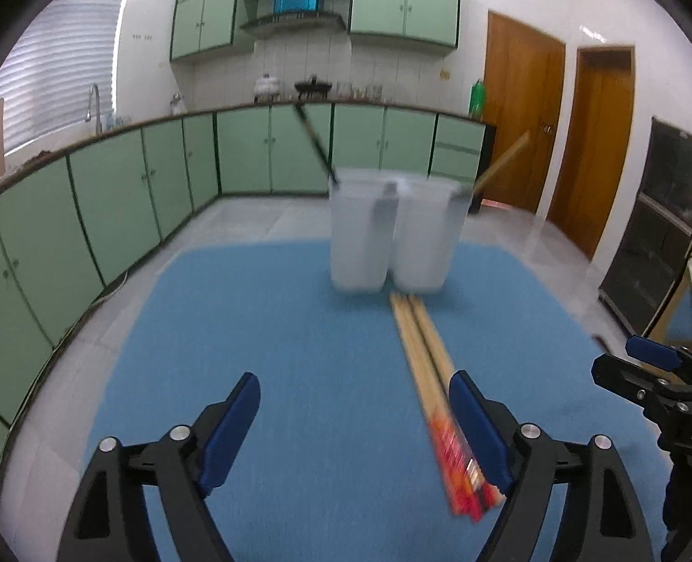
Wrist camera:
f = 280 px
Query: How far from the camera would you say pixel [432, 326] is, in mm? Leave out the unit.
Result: 283
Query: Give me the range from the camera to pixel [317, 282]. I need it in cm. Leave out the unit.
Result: 33.8
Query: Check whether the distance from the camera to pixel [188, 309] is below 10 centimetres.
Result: no
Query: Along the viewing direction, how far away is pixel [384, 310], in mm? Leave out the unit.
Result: 303
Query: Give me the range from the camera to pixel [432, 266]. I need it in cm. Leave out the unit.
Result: 31.0
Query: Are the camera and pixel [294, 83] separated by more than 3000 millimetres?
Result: no
